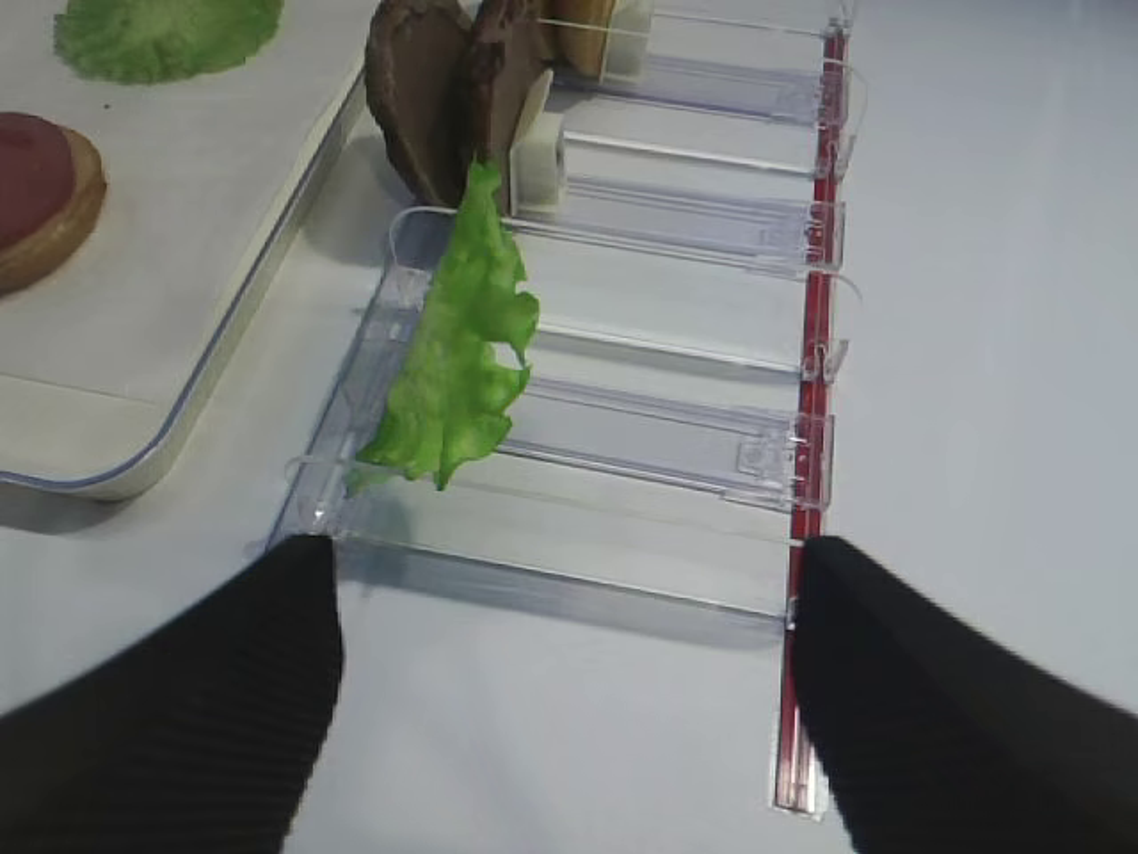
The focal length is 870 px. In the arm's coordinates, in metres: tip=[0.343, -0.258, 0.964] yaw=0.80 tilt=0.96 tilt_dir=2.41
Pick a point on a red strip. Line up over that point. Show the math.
Red strip: at (795, 755)
Where the gripper would land: (590, 787)
Gap right in the image ≈ 0.063 m
Gap up in the image ≈ 0.010 m
Image right, in the arm's axes = (cos(yaw), sin(yaw)) = (cos(0.80), sin(0.80)) = (0.697, 0.717)
Image up, in the arm's axes = (-sin(yaw), cos(yaw)) = (-0.717, 0.697)
Move = gap right * image right + gap up * image up = 0.063 * (0.697, 0.717) + 0.010 * (-0.717, 0.697) = (0.037, 0.052) m
Target = tip + move = (0.343, -0.258) + (0.037, 0.052) = (0.380, -0.206) m
Distance to move = sqrt(0.037^2 + 0.052^2) = 0.064 m
Lined up to begin with (within 0.02 m)? 0.064 >= 0.02, so no
